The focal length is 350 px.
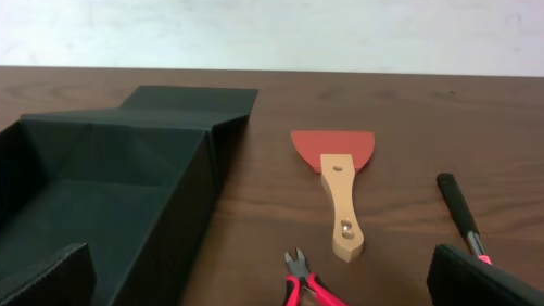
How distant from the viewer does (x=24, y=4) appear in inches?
23.03

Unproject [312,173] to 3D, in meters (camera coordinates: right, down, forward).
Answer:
(0.043, 0.022, 0.389)

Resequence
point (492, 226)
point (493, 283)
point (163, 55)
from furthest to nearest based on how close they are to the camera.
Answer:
point (163, 55) → point (492, 226) → point (493, 283)

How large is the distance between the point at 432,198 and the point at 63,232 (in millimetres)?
357

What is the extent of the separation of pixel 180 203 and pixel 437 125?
353 mm

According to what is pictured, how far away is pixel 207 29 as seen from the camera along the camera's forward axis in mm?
576

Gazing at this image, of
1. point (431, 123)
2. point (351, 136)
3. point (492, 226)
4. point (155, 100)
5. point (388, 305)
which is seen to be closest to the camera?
point (388, 305)

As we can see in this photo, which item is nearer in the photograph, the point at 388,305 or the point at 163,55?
the point at 388,305

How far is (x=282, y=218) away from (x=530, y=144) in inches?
12.47

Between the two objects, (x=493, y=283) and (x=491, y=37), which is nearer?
(x=493, y=283)

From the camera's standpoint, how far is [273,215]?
1.115ft

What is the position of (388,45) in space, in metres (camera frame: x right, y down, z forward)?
(0.183, -0.171, 0.559)

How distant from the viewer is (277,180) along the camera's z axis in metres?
0.38

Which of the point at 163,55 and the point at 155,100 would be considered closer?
the point at 155,100

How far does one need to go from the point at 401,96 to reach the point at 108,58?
509 mm

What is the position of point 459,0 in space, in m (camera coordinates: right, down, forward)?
(0.271, -0.220, 0.511)

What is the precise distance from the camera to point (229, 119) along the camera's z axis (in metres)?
0.41

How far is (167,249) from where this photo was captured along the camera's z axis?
24.2 centimetres

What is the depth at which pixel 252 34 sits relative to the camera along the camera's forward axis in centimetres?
57.3

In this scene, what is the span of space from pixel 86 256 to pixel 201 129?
0.760 feet

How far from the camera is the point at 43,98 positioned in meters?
0.55

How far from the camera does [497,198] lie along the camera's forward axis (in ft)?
1.16

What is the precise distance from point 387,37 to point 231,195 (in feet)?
1.21
